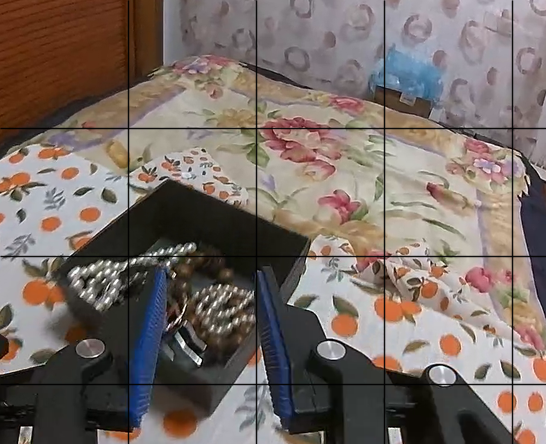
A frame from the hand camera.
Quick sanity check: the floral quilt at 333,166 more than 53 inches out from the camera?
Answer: No
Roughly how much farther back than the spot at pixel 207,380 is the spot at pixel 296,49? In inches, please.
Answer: Approximately 69.4 inches
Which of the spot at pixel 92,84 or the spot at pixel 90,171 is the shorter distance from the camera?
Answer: The spot at pixel 90,171
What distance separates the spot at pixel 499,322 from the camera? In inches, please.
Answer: Approximately 15.4 inches
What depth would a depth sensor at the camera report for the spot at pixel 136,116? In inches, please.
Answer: Approximately 38.1 inches
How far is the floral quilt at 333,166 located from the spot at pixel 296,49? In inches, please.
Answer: Approximately 49.2 inches
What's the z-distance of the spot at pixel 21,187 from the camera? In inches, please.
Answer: Approximately 13.5 inches
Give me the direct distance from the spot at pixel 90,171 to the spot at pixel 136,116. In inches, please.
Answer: Approximately 26.1 inches
